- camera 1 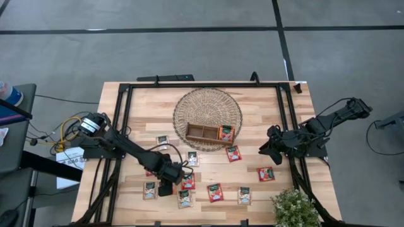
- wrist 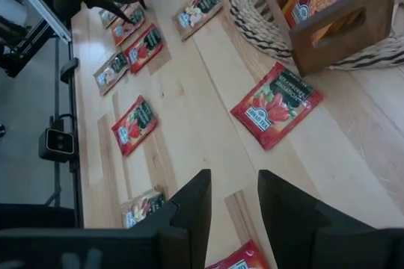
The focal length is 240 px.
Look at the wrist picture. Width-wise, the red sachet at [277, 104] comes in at 3 in.
